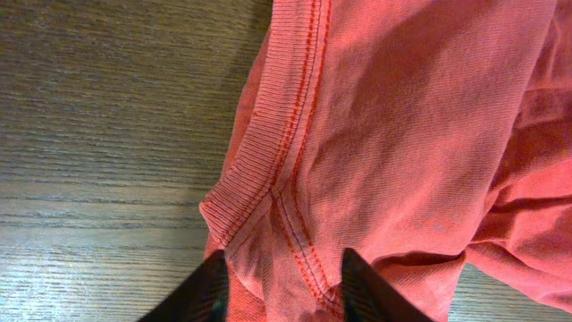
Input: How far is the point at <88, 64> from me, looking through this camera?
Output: That's 11.4 centimetres.
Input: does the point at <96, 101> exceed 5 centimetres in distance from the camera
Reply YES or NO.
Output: YES
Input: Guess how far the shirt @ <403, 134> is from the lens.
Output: It's 11.0 centimetres away.
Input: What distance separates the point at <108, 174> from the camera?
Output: The point at <108, 174> sits about 12.2 centimetres away.
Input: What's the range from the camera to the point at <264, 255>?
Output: 11.3 centimetres.
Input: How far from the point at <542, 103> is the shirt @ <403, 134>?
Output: Estimated: 7.8 centimetres.
